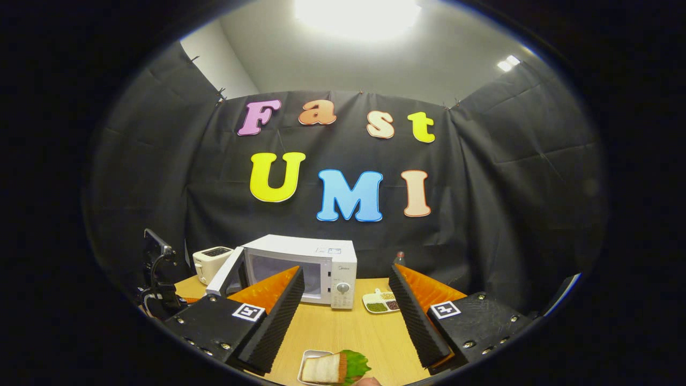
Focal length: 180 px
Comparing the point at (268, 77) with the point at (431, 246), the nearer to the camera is the point at (431, 246).
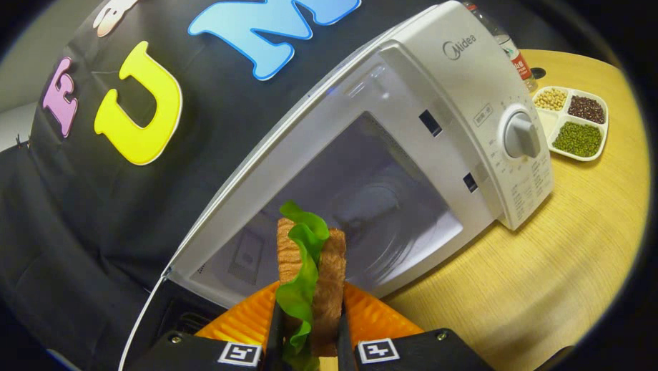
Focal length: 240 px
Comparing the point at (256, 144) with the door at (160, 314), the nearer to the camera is the door at (160, 314).
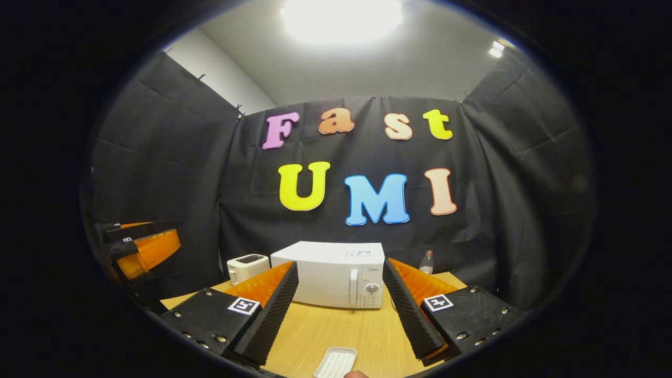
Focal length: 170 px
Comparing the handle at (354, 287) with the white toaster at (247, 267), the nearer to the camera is the handle.
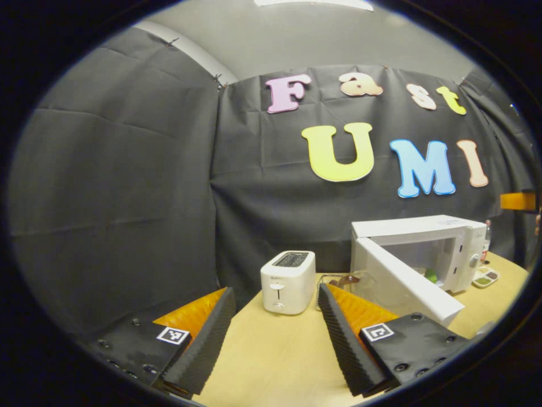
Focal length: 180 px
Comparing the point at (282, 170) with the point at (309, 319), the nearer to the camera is the point at (309, 319).
